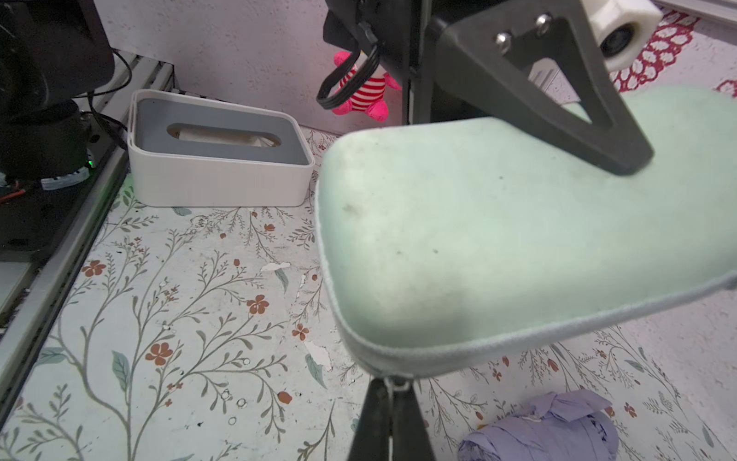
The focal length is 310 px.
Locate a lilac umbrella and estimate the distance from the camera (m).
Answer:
(545, 446), 0.244 m

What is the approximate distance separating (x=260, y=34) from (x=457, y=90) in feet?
1.791

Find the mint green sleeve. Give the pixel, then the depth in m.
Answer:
(526, 249), 0.087 m

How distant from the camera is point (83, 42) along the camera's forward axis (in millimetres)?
249

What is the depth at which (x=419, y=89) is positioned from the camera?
5.83 inches

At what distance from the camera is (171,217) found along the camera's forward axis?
0.335m

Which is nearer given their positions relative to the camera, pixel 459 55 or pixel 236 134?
pixel 459 55

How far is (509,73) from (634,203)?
0.062m

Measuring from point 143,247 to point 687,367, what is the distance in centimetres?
74.5

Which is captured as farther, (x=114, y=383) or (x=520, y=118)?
(x=114, y=383)

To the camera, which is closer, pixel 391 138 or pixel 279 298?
pixel 391 138

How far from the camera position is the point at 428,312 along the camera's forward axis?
0.262ft

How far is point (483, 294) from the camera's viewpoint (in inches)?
3.24

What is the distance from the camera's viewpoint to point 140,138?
32.5 centimetres

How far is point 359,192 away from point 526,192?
0.184 feet

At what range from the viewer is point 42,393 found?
0.689 feet

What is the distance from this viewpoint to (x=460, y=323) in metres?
0.082

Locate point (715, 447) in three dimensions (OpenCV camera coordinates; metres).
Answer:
(0.449, 0.262, 0.373)

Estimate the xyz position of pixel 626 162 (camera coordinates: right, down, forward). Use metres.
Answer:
(0.094, -0.023, 0.104)
